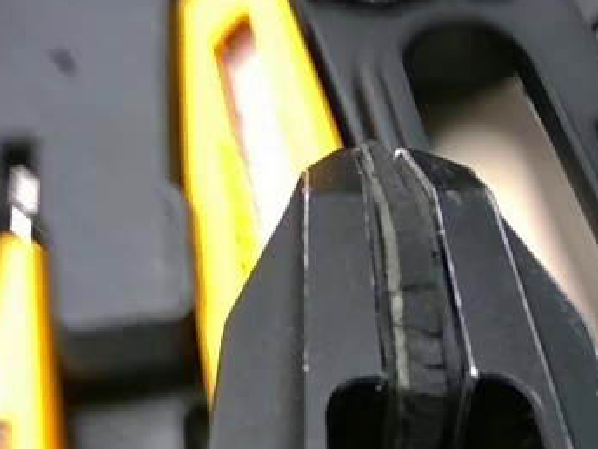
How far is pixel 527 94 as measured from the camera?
14.6 centimetres

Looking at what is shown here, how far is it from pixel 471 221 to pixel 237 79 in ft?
0.27

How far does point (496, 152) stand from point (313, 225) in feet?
0.29

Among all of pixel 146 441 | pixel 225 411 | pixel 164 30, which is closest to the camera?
pixel 225 411

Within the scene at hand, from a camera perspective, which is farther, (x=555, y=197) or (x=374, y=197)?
(x=555, y=197)

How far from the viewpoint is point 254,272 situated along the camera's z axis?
65 mm

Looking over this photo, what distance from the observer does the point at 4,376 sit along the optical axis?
103mm

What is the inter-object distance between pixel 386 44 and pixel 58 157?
0.07m

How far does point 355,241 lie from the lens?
0.212ft

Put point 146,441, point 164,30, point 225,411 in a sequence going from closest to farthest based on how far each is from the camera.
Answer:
point 225,411 → point 146,441 → point 164,30

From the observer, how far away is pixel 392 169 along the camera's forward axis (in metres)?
0.07

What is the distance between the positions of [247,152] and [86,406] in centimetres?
5.1

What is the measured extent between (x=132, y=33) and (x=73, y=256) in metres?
0.06

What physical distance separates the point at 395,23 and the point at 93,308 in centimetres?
8.9

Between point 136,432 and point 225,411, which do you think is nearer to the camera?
point 225,411

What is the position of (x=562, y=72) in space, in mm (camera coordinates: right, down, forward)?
(56, -32, 140)

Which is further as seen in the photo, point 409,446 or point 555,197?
point 555,197

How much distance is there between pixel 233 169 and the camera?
123 mm

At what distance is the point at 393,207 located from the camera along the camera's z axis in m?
0.07

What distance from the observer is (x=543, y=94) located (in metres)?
0.14

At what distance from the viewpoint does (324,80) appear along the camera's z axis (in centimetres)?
14.3

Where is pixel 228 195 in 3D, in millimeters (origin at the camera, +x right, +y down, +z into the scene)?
(-12, -5, 119)

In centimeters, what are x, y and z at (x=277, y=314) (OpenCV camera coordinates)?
(-0.2, 0.8, 6.0)
